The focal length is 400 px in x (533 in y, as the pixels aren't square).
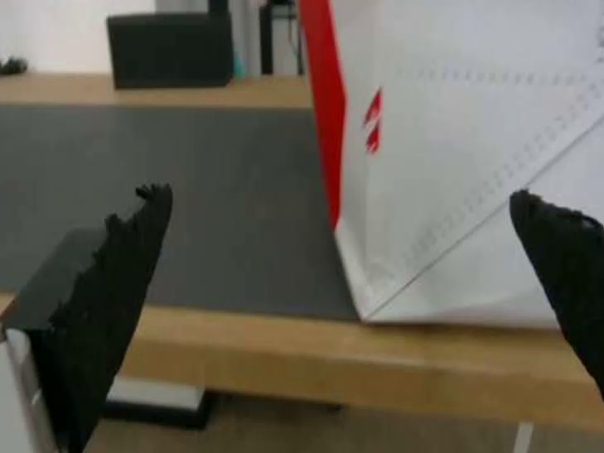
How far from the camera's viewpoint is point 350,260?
0.697 ft

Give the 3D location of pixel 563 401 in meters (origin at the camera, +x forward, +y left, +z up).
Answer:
(0.183, -0.118, -0.059)

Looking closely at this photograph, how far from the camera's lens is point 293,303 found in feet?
0.744

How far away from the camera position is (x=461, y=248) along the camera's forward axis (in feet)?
0.618

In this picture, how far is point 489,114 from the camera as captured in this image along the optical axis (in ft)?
0.567

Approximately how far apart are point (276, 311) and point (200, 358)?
0.043m

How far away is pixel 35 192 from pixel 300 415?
101.3cm

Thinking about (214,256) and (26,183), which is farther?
(26,183)

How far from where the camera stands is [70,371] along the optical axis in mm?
80

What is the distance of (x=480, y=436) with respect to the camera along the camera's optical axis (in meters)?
1.217

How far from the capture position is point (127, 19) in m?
0.698

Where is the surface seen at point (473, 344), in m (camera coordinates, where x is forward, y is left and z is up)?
(0.195, -0.083, -0.043)

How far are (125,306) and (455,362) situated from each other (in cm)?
14.7

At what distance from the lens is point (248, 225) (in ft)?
0.997

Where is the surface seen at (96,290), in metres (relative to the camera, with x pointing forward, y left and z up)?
(0.090, 0.045, -0.011)

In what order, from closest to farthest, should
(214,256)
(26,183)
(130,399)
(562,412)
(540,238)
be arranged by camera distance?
(540,238), (562,412), (214,256), (26,183), (130,399)

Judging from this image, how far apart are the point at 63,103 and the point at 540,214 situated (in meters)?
0.738

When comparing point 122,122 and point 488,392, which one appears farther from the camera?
point 122,122

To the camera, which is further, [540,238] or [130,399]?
[130,399]

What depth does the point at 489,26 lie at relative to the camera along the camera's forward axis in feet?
0.540

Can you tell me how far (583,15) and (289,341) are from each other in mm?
167

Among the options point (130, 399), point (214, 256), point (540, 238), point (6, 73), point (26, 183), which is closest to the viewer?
point (540, 238)

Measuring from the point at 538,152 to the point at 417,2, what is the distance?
7.1cm
